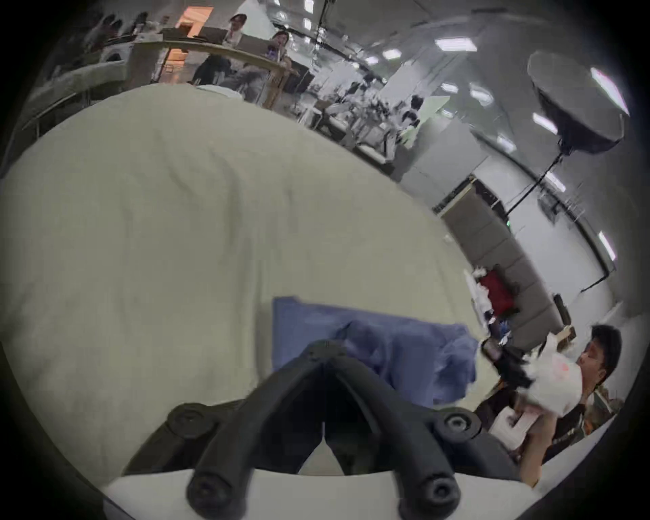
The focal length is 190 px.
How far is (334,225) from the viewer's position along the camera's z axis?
309 mm

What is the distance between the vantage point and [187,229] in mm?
171

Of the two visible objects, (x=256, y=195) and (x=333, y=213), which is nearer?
(x=256, y=195)

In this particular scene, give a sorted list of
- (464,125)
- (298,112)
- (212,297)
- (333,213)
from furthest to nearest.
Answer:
(298,112)
(464,125)
(333,213)
(212,297)

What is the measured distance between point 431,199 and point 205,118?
367.6 cm

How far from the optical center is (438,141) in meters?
2.36

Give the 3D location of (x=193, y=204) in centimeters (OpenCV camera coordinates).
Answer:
(-15.9, -6.7, 19.0)

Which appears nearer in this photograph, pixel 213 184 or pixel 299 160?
pixel 213 184

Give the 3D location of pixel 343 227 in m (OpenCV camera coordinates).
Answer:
(0.030, -0.056, 0.320)

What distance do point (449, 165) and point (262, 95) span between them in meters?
3.07

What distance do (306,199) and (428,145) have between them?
3.42 meters

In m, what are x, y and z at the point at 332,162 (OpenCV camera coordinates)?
(0.020, -0.297, 0.534)

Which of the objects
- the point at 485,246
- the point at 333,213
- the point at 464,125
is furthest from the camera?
the point at 464,125

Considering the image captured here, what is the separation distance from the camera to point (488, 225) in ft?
3.13

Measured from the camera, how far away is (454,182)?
2.79 m

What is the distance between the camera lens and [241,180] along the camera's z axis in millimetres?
262

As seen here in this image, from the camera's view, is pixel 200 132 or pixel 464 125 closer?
pixel 200 132

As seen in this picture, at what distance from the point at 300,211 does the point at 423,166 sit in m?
3.29

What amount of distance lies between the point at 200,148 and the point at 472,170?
12.784 feet

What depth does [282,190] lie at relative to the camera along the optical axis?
301 mm

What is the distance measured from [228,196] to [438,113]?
422.3 cm

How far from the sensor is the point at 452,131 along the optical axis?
2.16 metres

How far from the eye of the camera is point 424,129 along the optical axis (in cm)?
281.3
